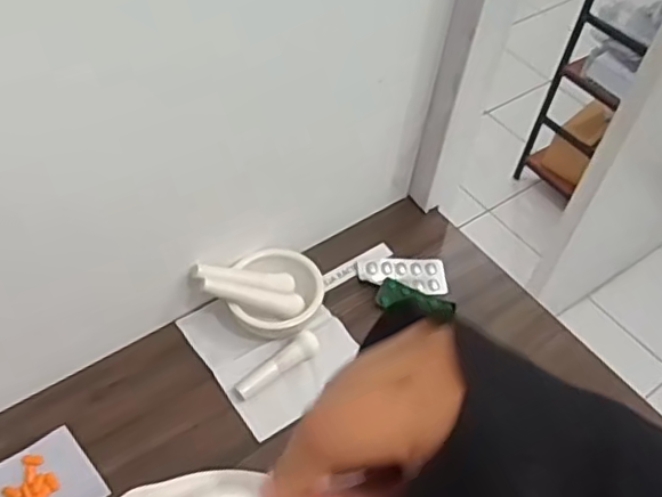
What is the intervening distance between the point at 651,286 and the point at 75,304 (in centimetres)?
153.7

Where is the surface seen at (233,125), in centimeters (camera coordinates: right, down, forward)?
(-9.2, -11.6, 65.6)

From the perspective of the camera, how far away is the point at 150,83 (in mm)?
625

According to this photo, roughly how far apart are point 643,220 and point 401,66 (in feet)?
4.464

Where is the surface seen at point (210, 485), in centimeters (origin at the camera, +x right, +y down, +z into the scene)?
(-4.6, 9.1, 26.7)

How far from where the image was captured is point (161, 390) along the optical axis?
0.672 m

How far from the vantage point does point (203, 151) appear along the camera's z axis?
0.663m

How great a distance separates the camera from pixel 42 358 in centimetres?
65.8

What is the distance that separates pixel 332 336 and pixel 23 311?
29.6cm

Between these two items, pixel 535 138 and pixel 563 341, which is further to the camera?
pixel 535 138

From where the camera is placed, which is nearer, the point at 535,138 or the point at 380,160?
the point at 380,160

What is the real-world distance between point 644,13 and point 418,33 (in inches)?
49.66

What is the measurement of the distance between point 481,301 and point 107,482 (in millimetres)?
414

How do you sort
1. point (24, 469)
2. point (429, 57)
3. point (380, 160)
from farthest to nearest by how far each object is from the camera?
point (380, 160) > point (429, 57) > point (24, 469)

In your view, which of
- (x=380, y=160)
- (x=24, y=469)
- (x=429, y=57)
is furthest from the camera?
(x=380, y=160)

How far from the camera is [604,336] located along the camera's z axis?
1717 millimetres

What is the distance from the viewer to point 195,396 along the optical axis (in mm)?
669

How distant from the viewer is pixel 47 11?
58.4 centimetres

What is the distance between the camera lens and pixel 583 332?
174.1 centimetres

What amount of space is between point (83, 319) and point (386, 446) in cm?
53.6

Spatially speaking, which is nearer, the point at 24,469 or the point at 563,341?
the point at 24,469

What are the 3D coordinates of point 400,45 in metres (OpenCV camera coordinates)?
(0.064, -0.188, 0.640)

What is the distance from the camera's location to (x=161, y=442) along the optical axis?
2.093ft
